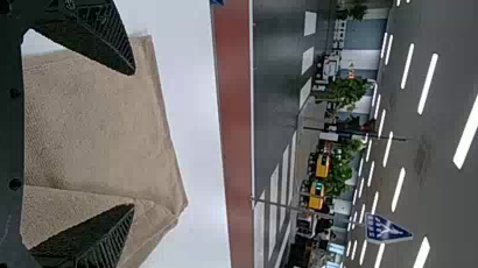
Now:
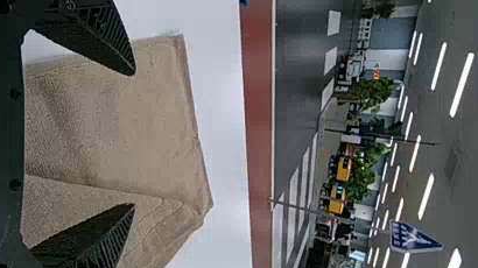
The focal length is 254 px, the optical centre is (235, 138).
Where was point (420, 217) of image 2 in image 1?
[393, 209]
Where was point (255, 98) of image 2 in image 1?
[234, 98]
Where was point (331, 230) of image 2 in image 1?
[311, 225]
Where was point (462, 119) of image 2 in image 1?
[428, 116]
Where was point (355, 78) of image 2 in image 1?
[331, 77]
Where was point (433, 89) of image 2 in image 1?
[402, 87]
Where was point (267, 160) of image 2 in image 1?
[247, 159]
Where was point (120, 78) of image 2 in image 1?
[86, 79]
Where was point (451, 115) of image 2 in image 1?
[419, 112]
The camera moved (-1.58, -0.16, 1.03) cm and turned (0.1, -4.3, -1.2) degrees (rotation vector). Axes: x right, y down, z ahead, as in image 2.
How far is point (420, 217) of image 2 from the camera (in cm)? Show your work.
In image 1: (393, 209)
Lens distortion: small
Corrected for the turn = (393, 209) rotated by (-0.1, 4.3, 1.2) degrees = (419, 217)
Parallax in x = 419 - 420 = -1 px, too small to triangulate
Estimated depth ≈ 623.0 cm
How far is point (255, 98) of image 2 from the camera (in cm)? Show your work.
In image 1: (234, 98)
Lens distortion: small
Corrected for the turn = (234, 98) rotated by (-0.1, 4.3, 1.2) degrees = (254, 99)
Parallax in x = 254 - 255 = -1 px, too small to triangulate
Estimated depth ≈ 270.3 cm
